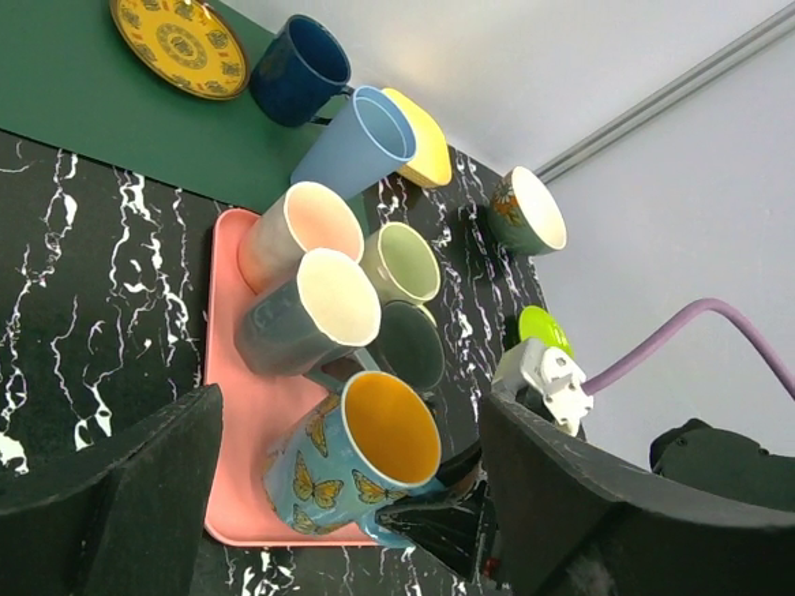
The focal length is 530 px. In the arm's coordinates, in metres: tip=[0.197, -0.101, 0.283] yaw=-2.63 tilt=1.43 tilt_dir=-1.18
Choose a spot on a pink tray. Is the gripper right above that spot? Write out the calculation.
Pink tray: at (232, 261)
Where the gripper would land: (73, 526)
Offset right in the picture: about 0.075 m
Offset up in the picture: about 0.244 m
Picture right, in the arm's axes = (cos(yaw), sin(yaw)) = (cos(-2.63), sin(-2.63)) = (-0.872, -0.490)
Picture up, in the arm's axes = (-sin(yaw), cos(yaw)) = (0.490, -0.872)
Move = offset right * picture right + offset up * picture up = 0.075 * (-0.872, -0.490) + 0.244 * (0.490, -0.872) = (0.054, -0.250) m
Target = tip + move = (0.197, -0.101) + (0.054, -0.250) = (0.251, -0.351) m
Length of the move = sqrt(0.054^2 + (-0.250)^2) = 0.256 m
Lined up (within 0.02 m)? 0.256 >= 0.02, so no
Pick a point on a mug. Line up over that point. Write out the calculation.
Mug: at (356, 454)
Where the gripper would land: (73, 526)
Offset right in the picture: about 0.115 m
Offset up in the picture: about 0.039 m
Picture right, in the arm's axes = (cos(yaw), sin(yaw)) = (cos(-2.63), sin(-2.63)) = (-0.872, -0.490)
Picture up, in the arm's axes = (-sin(yaw), cos(yaw)) = (0.490, -0.872)
Move = offset right * picture right + offset up * picture up = 0.115 * (-0.872, -0.490) + 0.039 * (0.490, -0.872) = (-0.081, -0.090) m
Target = tip + move = (0.197, -0.101) + (-0.081, -0.090) = (0.116, -0.191) m
Length of the move = sqrt((-0.081)^2 + (-0.090)^2) = 0.121 m
Already lined up (within 0.02 m)? 0.121 >= 0.02, so no
